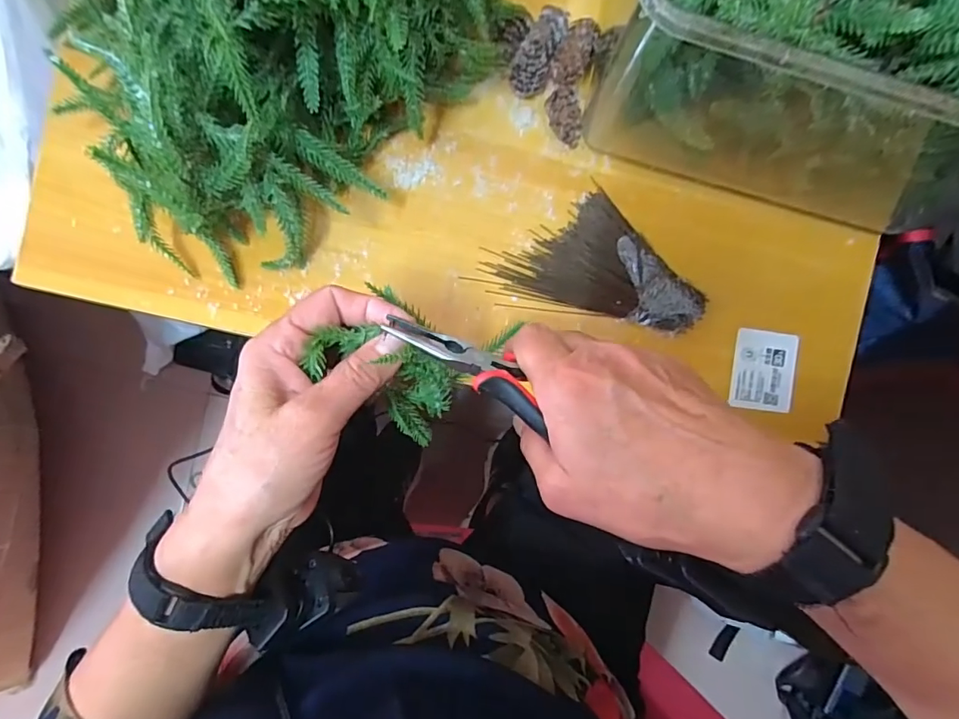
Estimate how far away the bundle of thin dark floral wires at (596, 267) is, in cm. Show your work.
Edges: (577, 204), (693, 325)
Real size ~ 11.9 cm
Size in the image = sqrt((693 - 577)**2 + (325 - 204)**2) = 168 px
Focal length ~ 490 px
Depth = focal length * real size / size in the image = 490 * 11.9 / 168 = 34.7 cm
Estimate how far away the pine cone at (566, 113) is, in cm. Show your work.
Edges: (557, 85), (571, 148)
Real size ~ 4.5 cm
Size in the image = sqrt((571 - 557)**2 + (148 - 85)**2) = 65 px
Depth = focal length * real size / size in the image = 490 * 4.5 / 65 = 33.9 cm
